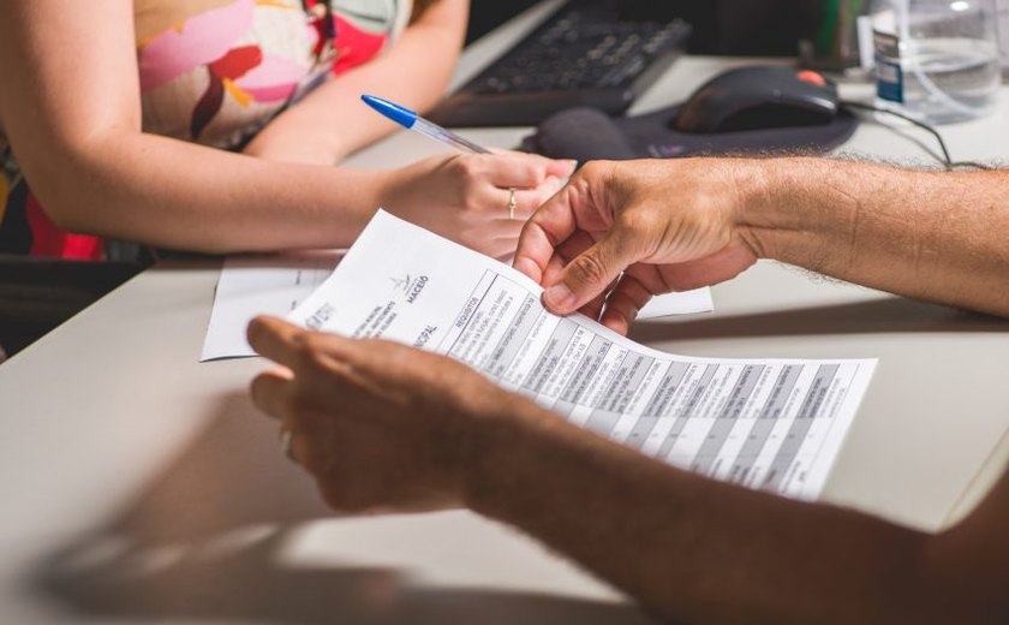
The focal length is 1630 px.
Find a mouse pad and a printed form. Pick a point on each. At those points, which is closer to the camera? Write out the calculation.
Mouse pad: at (672, 141), depth: about 110.5 cm
Printed form: at (592, 364), depth: about 81.0 cm
Depths: 81.0 < 110.5
Closer to the camera: printed form
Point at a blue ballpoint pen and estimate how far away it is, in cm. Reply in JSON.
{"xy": [421, 124], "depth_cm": 94.4}
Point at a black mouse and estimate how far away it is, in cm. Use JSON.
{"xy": [758, 101], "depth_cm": 110.4}
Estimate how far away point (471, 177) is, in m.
0.92
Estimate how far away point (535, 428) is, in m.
0.69
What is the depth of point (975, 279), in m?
0.84
